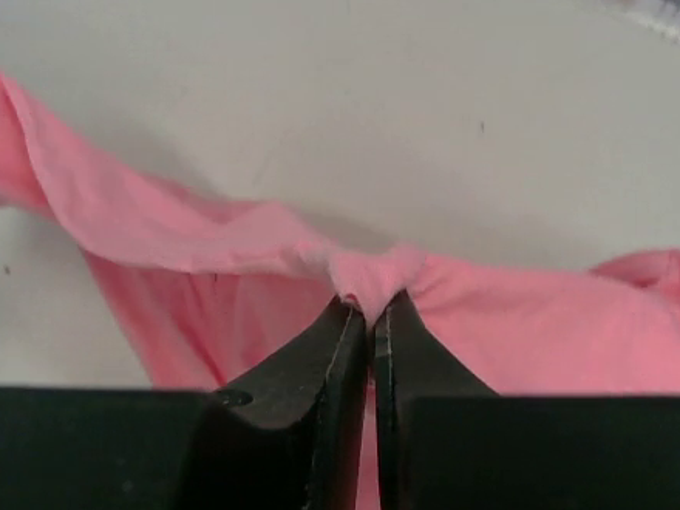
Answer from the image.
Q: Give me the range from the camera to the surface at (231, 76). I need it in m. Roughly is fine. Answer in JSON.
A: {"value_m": 0.56}
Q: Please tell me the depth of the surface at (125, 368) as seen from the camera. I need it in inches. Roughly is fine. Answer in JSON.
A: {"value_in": 19}
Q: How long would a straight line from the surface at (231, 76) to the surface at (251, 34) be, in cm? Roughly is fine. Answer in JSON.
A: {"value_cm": 5}
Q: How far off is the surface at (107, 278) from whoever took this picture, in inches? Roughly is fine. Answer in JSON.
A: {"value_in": 20}
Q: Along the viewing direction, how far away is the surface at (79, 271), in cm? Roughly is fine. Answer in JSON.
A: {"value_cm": 51}
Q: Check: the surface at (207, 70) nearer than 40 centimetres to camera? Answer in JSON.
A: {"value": false}
